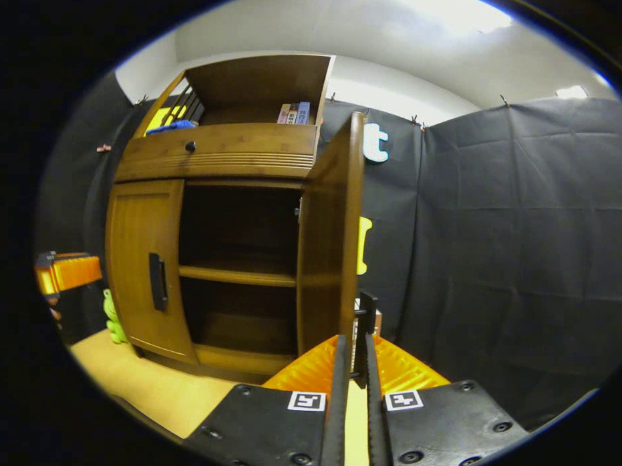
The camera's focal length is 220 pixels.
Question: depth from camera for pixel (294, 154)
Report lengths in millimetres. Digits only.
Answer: 423

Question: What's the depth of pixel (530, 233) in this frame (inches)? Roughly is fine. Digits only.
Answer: 18

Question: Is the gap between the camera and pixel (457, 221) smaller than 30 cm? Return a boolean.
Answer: False

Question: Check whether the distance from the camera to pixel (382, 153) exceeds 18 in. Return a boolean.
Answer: True

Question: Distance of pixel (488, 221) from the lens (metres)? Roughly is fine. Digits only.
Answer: 0.63

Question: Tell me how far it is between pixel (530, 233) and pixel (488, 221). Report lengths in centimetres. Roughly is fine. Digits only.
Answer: 20

